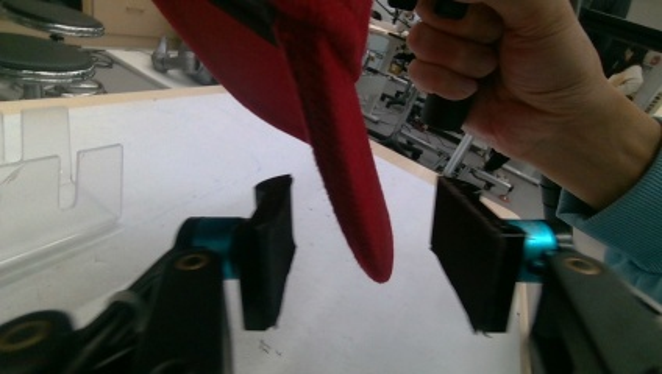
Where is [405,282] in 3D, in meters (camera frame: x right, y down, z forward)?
(0.067, 0.086, 0.305)

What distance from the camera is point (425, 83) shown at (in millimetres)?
179

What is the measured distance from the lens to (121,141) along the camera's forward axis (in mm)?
351

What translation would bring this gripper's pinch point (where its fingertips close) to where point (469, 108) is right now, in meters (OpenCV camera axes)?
(0.067, -0.052, 0.075)

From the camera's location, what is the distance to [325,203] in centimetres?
37.5

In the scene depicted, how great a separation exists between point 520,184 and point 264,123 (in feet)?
10.009

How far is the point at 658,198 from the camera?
0.169 m

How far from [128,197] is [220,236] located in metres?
0.248

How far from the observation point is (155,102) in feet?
1.495

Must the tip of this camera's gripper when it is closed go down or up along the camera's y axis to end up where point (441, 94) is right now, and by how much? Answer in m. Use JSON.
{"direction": "up", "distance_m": 0.056}

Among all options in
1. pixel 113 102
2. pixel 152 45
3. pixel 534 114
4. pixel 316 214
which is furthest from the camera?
pixel 152 45

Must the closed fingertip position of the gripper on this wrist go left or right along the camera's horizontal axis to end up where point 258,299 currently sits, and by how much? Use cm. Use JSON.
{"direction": "left", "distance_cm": 2.7}

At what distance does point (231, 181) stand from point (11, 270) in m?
0.184

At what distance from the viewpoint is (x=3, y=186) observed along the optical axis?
180 mm

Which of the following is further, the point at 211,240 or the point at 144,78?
the point at 144,78

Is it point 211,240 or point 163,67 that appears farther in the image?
point 163,67

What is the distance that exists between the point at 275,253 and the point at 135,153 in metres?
0.316

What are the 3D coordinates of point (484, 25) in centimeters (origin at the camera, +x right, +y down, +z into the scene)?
(7.0, -7.4, 15.5)

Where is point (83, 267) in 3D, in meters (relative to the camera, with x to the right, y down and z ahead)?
(-0.159, 0.052, 0.216)

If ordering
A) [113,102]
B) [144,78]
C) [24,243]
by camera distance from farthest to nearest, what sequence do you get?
[144,78] → [113,102] → [24,243]

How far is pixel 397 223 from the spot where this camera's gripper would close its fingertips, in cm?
28.4

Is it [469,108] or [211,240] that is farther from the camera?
[469,108]

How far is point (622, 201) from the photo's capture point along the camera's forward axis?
6.96 inches

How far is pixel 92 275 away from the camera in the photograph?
0.214 m

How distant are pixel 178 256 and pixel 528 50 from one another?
164 millimetres

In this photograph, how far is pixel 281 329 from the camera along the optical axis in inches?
8.83

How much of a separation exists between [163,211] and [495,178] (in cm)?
268.2
